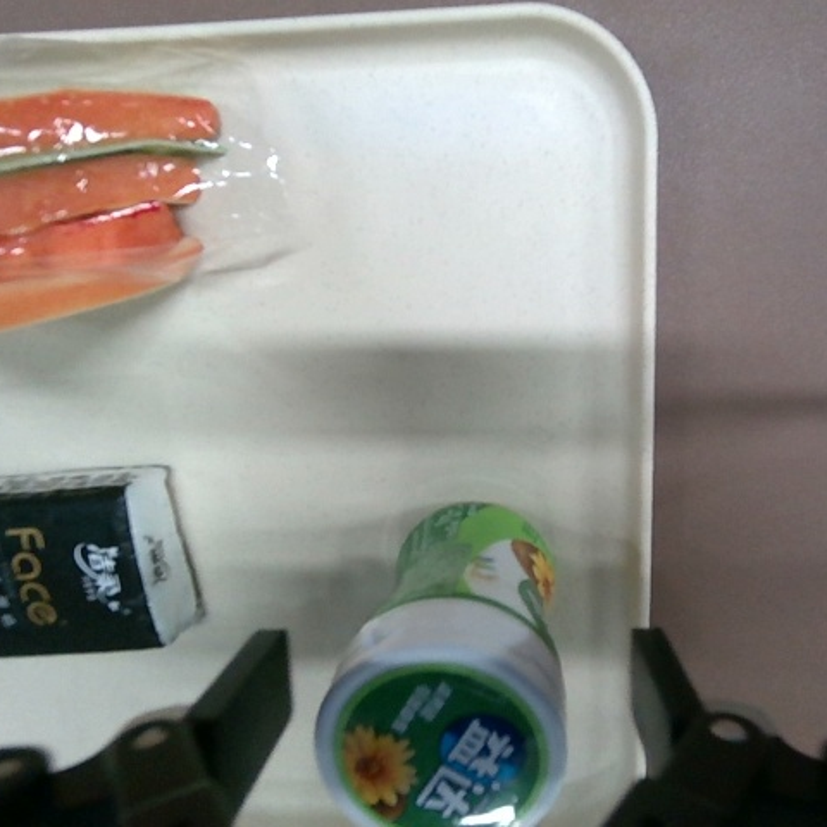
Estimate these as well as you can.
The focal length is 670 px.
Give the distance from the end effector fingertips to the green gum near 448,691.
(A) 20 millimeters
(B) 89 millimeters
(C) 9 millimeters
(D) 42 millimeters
A
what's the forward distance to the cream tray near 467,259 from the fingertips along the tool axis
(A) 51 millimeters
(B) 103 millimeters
A
